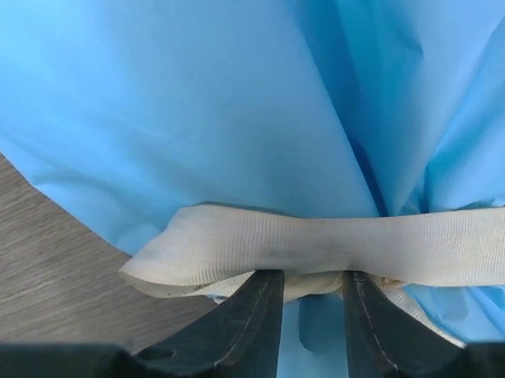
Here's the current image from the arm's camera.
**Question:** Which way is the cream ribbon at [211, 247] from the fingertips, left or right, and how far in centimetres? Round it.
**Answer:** 3 cm to the left

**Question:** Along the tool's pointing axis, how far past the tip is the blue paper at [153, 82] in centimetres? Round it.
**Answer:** 2 cm

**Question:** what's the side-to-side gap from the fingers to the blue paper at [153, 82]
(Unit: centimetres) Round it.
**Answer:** 4 cm to the left

